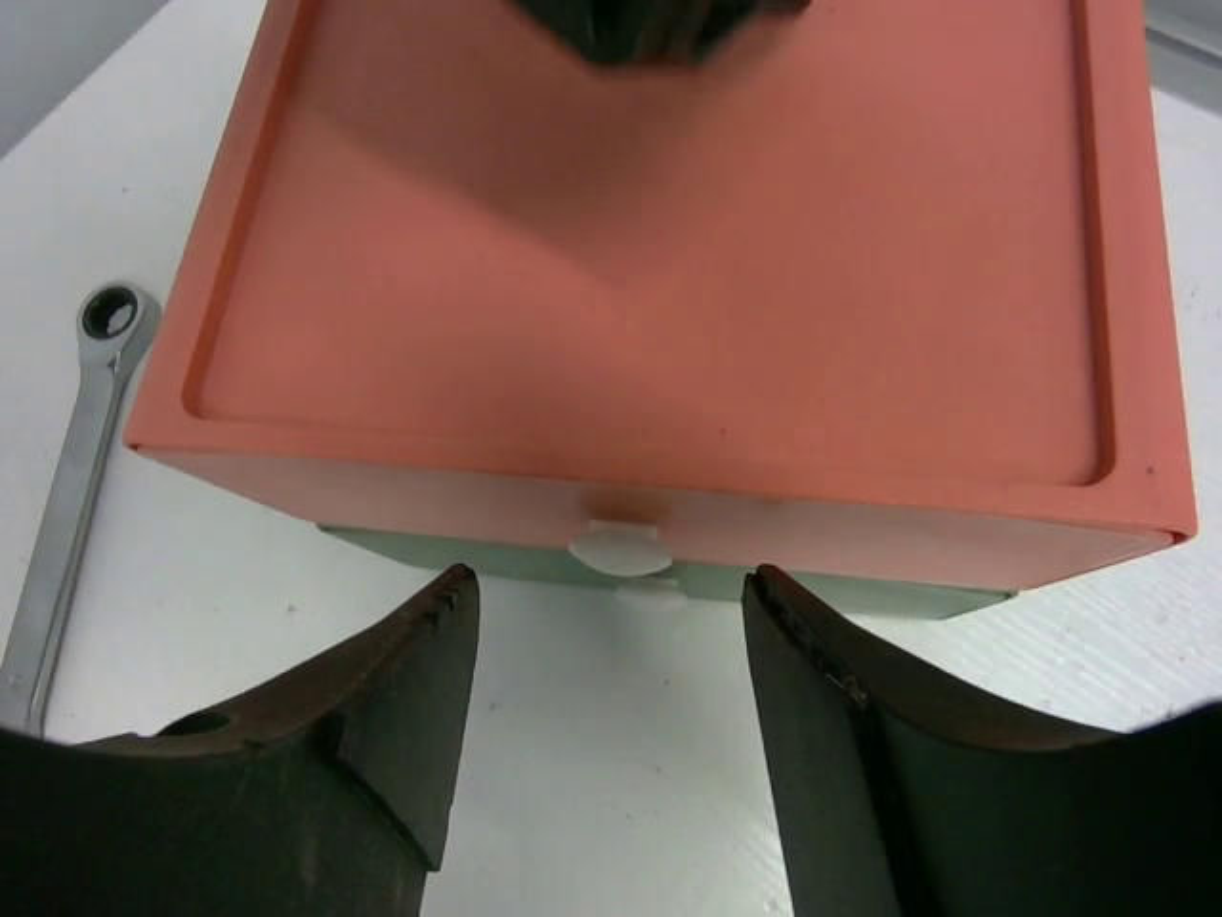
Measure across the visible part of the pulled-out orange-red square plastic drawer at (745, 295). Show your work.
Real size ~ 18.0 cm
Opposite edges: (172, 295), (1169, 295)
Size in pixels = 1169 - 172 = 997 px
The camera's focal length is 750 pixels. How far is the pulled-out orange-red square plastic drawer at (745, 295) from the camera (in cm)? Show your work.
Distance = focal length * real size / size in pixels = 750 * 18.0 / 997 = 13.5 cm
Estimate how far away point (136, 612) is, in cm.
28.8
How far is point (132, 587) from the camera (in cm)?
29.2
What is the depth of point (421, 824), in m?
0.104
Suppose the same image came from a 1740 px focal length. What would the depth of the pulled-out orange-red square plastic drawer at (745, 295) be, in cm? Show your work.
Distance = focal length * real size / size in pixels = 1740 * 18.0 / 997 = 31.4 cm
